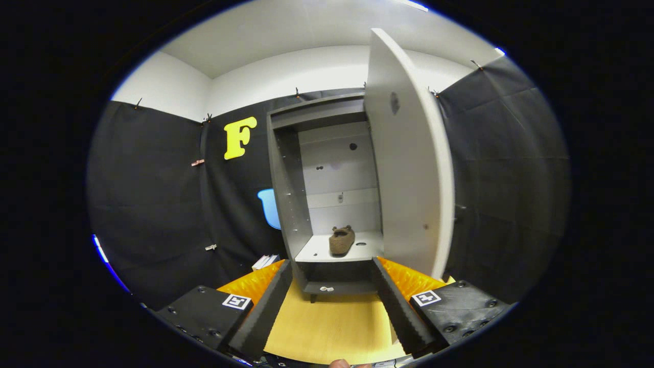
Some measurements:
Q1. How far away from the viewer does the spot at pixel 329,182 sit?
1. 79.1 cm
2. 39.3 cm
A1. 1

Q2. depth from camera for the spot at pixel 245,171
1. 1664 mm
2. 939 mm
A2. 2

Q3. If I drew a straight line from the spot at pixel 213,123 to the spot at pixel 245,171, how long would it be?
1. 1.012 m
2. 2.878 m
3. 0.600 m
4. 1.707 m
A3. 3

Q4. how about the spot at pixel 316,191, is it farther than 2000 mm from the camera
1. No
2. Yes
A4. 1

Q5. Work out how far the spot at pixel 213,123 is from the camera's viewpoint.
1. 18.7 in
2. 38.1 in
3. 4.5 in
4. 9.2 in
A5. 2

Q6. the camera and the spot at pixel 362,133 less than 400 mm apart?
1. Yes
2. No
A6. 2

